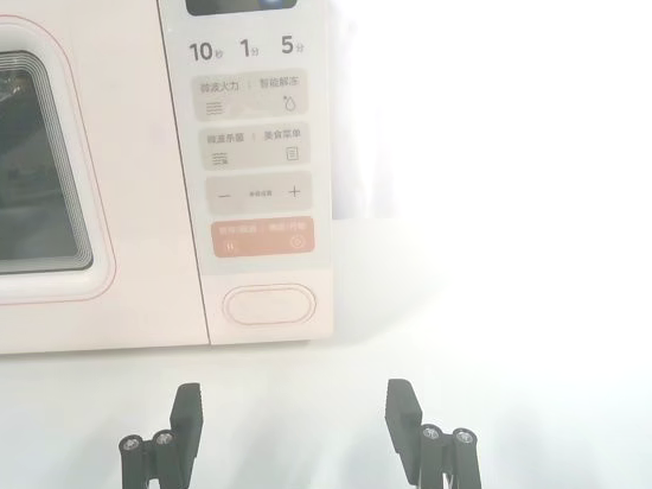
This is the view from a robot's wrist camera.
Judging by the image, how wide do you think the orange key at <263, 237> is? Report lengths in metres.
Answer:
Approximately 0.023 meters
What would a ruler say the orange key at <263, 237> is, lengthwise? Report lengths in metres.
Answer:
Approximately 0.059 meters
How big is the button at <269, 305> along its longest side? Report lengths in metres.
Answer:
Approximately 0.057 meters
